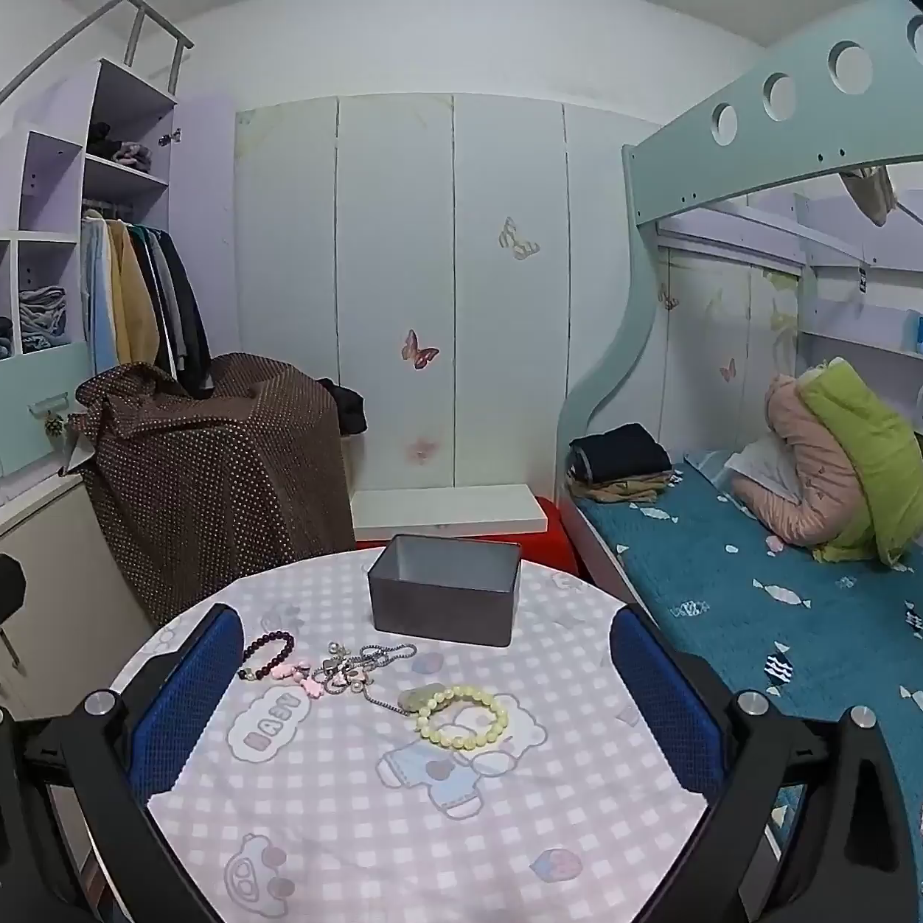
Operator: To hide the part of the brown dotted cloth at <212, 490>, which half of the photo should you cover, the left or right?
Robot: left
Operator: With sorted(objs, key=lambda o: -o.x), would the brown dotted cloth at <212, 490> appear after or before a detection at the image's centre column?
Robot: after
